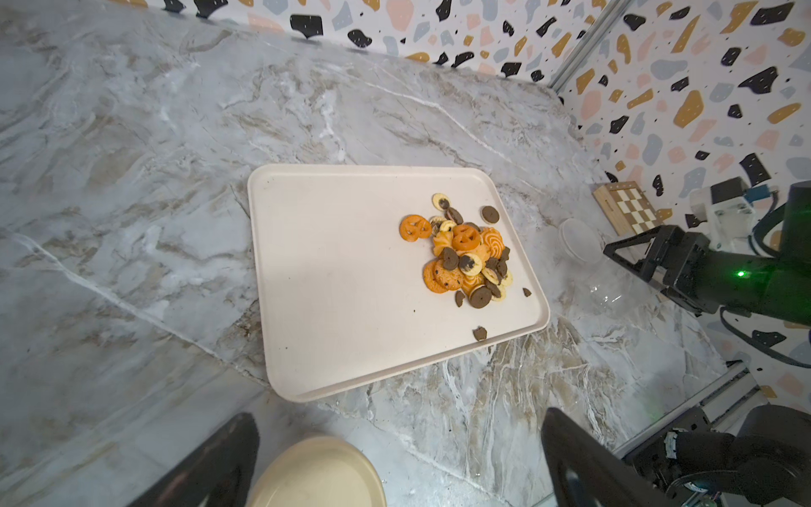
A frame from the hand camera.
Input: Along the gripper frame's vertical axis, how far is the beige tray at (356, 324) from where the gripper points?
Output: Down: 11.3 cm.
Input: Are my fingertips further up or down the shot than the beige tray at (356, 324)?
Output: Down.
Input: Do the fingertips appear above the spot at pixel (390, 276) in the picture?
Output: No.
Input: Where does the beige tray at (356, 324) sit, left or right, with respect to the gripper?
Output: Left.
